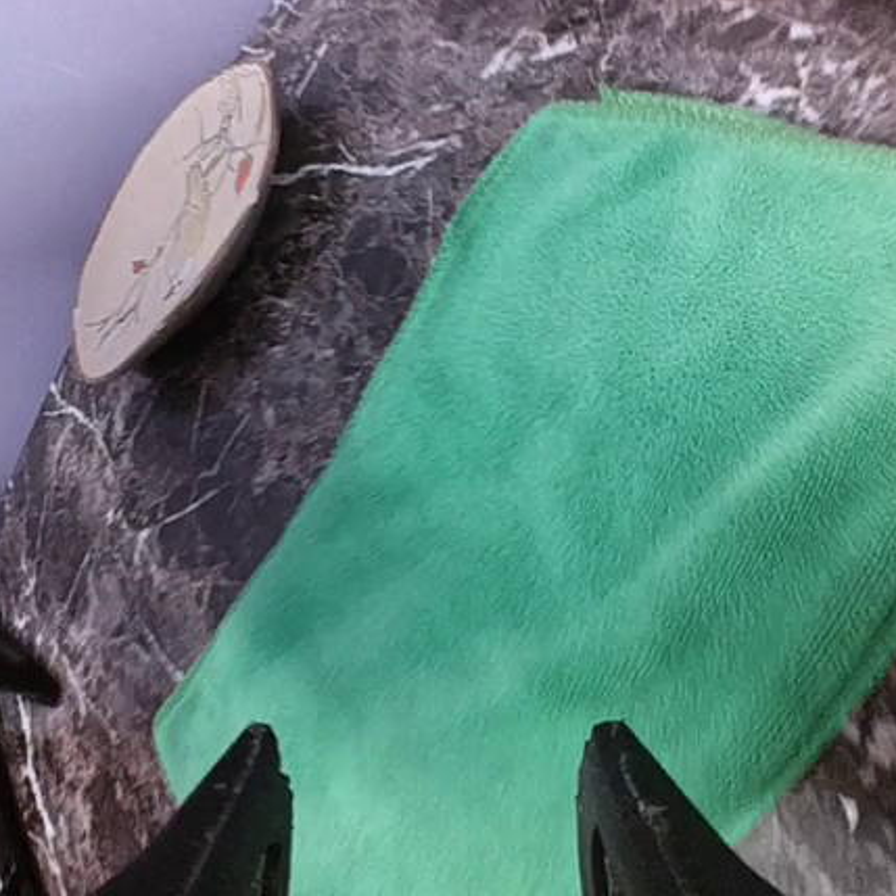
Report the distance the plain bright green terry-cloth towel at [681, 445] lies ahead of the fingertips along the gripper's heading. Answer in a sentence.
Depth-wise, along the approach, the plain bright green terry-cloth towel lies in front of the fingers by 2.7 inches.
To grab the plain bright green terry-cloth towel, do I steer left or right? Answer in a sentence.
From the hand's current position, the plain bright green terry-cloth towel is to the right.
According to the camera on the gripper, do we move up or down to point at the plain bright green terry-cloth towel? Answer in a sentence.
Per the wrist feed, pointing the jaws at the plain bright green terry-cloth towel needs a move up.
